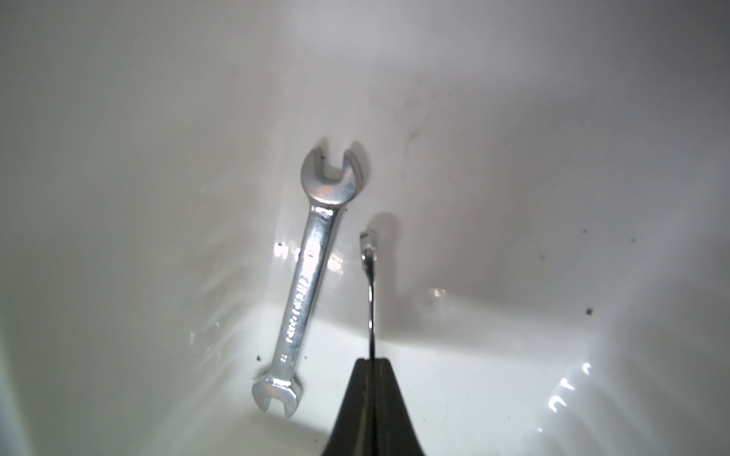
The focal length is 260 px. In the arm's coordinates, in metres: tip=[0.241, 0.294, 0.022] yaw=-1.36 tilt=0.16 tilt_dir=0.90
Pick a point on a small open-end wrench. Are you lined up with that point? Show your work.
Small open-end wrench: pixel (330, 193)
Going straight down, the gripper lands at: (370, 343)
Gap right in the image ~ -0.015 m
Gap up in the image ~ 0.060 m
Image right, in the arm's axes = (cos(yaw), sin(yaw)) = (cos(-1.36), sin(-1.36)) = (0.209, -0.978)
Image up, in the arm's axes = (-sin(yaw), cos(yaw)) = (0.978, 0.209)
Move = gap right * image right + gap up * image up = -0.015 * (0.209, -0.978) + 0.060 * (0.978, 0.209) = (0.056, 0.027) m
New position = tip + move = (0.241, 0.294) + (0.056, 0.027) = (0.297, 0.321) m
Length of the move = sqrt(0.056**2 + 0.027**2) = 0.062 m
Lined up (within 0.02 m)? 0.062 >= 0.02, so no
